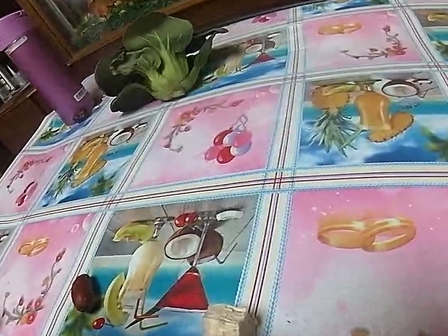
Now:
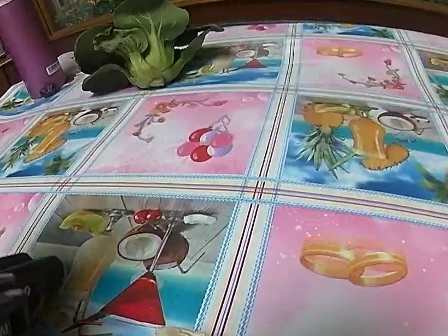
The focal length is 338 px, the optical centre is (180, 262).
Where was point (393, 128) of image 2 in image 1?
[396, 97]
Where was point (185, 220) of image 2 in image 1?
[218, 217]
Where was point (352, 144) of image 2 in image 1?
[359, 121]
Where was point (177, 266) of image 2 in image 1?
[215, 258]
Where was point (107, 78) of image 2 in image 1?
[132, 96]
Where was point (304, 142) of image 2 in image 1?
[314, 127]
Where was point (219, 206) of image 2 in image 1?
[245, 200]
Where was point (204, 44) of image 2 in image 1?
[214, 46]
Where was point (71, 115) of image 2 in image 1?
[106, 137]
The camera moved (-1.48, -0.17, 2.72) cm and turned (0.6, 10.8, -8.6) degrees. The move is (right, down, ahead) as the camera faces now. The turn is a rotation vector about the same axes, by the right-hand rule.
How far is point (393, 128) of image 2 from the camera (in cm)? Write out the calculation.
Match in image 1: (396, 97)
Lens distortion: too large to triangulate
Depth ≈ 19.9 cm
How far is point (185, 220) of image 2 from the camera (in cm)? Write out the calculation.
Match in image 1: (218, 217)
Lens distortion: small
Without the rotation = (218, 217) rotated by (-0.6, -10.8, 8.6) degrees = (160, 222)
Shift in x = 160 - 185 = -25 px
Pixels from centre = 160 - 180 = -20 px
Depth = (focal length * move right - pixels from centre * move ahead) / shift = (338 * (-1.48) - (-20) * 2.72) / (-25) = (-500.24 - (-54.4)) / (-25) = -445.84 / (-25) = 17.8 cm
